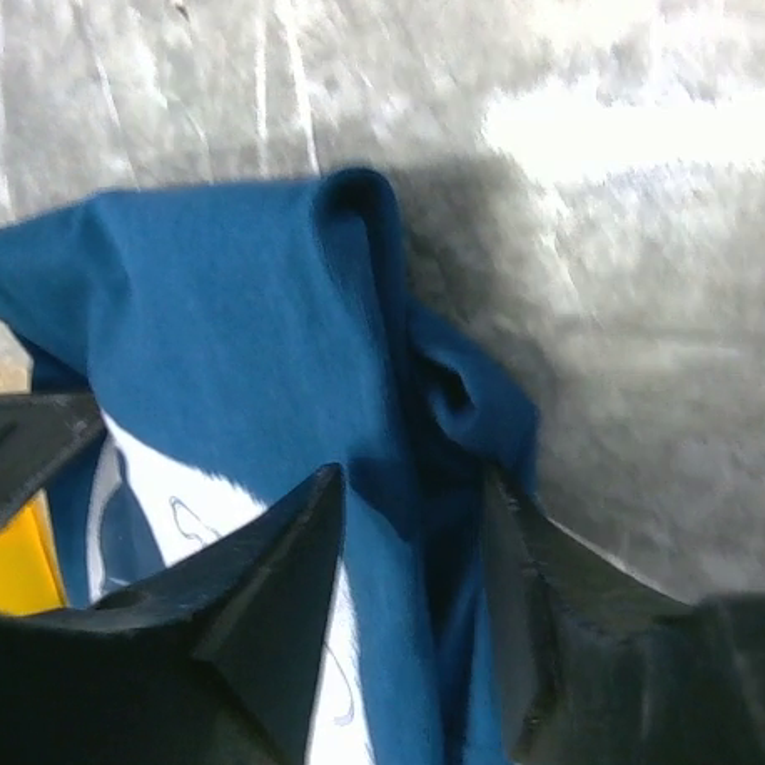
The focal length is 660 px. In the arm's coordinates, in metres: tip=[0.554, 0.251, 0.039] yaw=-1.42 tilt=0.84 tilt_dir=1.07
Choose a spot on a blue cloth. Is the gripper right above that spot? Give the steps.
Blue cloth: at (244, 329)
Going straight down, the gripper lands at: (410, 478)
Error right in the picture ≈ -0.047 m
Error up in the picture ≈ 0.027 m
Picture right, in the arm's axes = (cos(yaw), sin(yaw)) = (cos(-1.42), sin(-1.42)) = (0.150, -0.989)
Picture up, in the arm's axes = (-sin(yaw), cos(yaw)) = (0.989, 0.150)
Move = error right × picture right + error up × picture up = -0.047 × (0.150, -0.989) + 0.027 × (0.989, 0.150) = (0.020, 0.051) m
Target = tip + move = (0.554, 0.251) + (0.020, 0.051) = (0.574, 0.302) m
Length of the move = √(0.020² + 0.051²) = 0.055 m
Lined up (within 0.02 m)? 0.055 ≥ 0.02, so no
